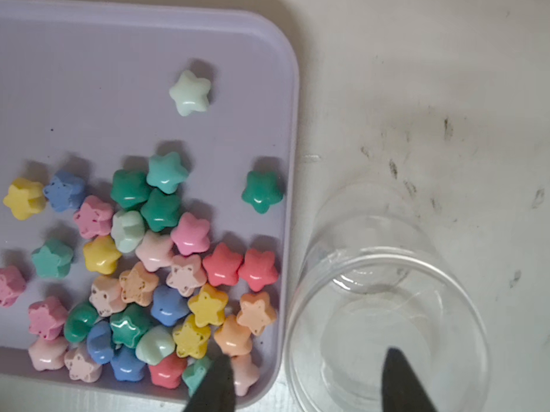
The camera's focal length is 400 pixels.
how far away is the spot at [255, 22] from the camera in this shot 21.7 cm
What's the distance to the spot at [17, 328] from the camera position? 28.8 cm
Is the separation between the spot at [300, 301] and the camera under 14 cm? no
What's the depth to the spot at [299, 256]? 24.7 cm
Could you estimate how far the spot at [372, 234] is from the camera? 23.7 cm
